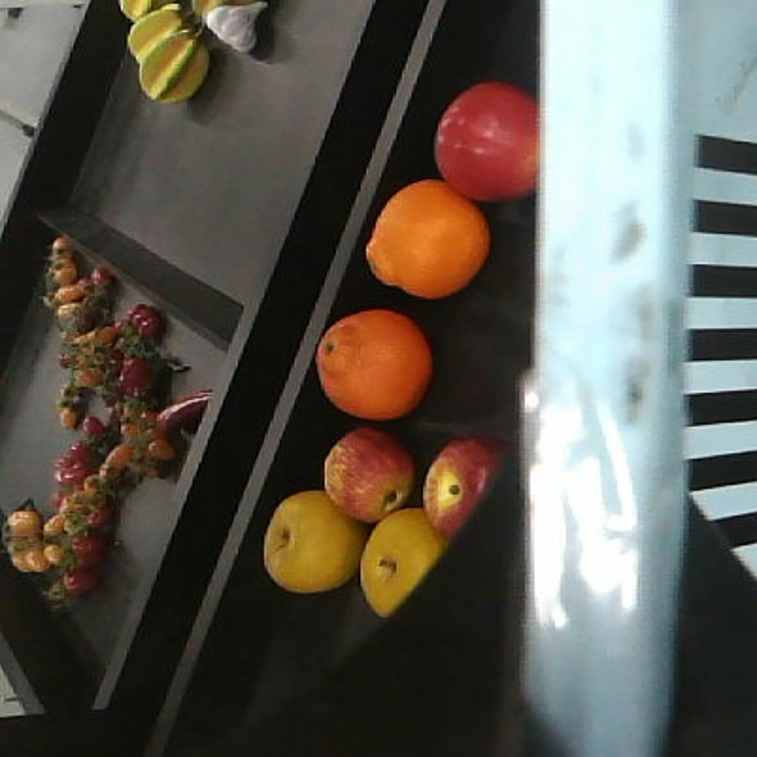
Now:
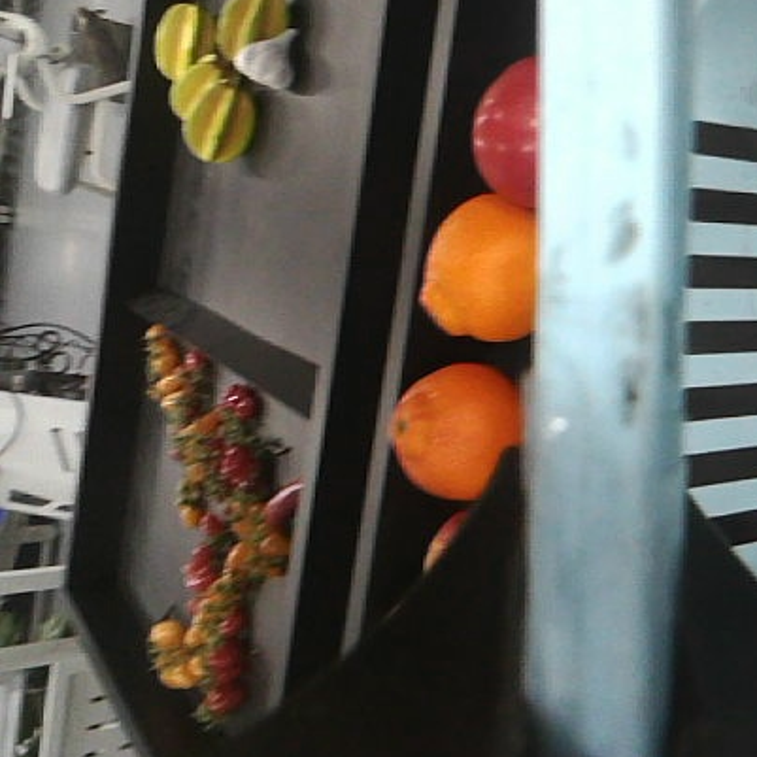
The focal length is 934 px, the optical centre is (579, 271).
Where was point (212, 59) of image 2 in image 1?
[175, 8]
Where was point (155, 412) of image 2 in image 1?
[44, 319]
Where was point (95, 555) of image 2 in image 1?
out of view
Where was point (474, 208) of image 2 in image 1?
[422, 188]
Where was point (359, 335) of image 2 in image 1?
[291, 274]
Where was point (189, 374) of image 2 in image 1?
[92, 288]
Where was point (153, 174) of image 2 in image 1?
[86, 99]
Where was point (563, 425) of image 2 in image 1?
moved
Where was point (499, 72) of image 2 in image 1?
[466, 87]
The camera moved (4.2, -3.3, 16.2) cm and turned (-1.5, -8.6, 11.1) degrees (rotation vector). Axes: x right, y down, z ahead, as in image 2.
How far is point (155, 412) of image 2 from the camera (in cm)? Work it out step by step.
Match in image 1: (44, 319)
Lens distortion: small
With the camera's turn undone = (44, 319) rotated by (1.5, 8.6, -11.1) degrees = (232, 374)
Parallax in x = 232 - 155 = 77 px
Pixels from centre = 232 - 579 = -347 px
Depth = (focal length · move right - pixels from centre · move ahead) / parallax = (934 · 4.2 - (-347) · 16.2) / 77 = (3922.8 - (-5621.4)) / 77 = 9544.2 / 77 = 124.0 cm
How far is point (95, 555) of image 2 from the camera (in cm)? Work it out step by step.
Match in image 1: out of view, so can't triangulate
Depth ≈ 129.7 cm
